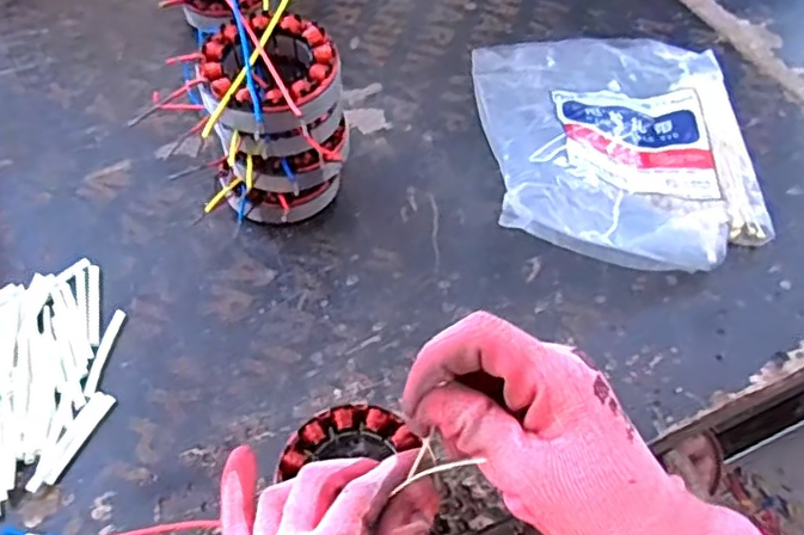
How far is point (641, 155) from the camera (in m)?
0.502
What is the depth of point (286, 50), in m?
0.416
